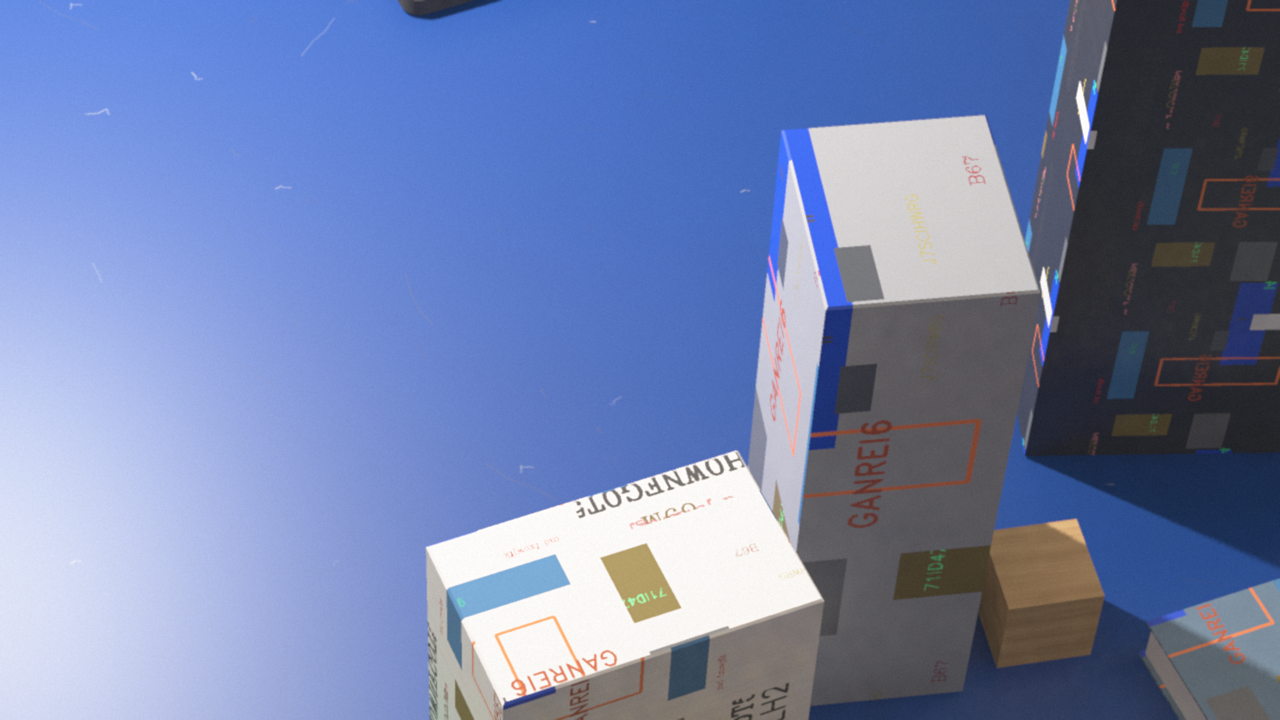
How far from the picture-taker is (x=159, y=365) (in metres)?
1.214

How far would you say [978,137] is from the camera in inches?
39.83

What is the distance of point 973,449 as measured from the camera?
102.3cm

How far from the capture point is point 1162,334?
3.775ft

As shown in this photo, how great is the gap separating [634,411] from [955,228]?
252 mm

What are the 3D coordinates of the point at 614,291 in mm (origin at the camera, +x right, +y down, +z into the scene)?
(-10, -27, 1249)

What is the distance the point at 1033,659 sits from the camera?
1135mm

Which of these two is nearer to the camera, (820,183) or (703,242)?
(820,183)

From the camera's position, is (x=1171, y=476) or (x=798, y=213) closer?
(x=798, y=213)

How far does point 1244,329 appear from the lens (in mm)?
1151

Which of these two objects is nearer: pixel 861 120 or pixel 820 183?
pixel 820 183

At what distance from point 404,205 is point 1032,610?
1.056 ft

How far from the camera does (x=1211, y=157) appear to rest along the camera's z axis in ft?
3.551

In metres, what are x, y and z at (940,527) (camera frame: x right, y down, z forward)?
(0.100, 0.056, 1.052)

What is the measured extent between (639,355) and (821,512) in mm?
206

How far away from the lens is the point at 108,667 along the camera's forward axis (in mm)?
1120
